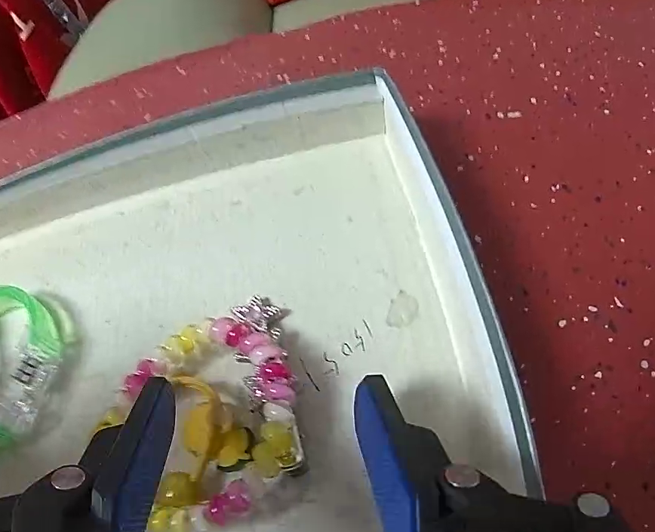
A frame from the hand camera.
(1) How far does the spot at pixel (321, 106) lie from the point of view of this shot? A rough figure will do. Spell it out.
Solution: Nineteen centimetres
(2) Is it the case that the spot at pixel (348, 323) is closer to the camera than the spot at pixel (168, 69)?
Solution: Yes
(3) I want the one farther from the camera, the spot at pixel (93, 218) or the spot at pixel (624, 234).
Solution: The spot at pixel (93, 218)
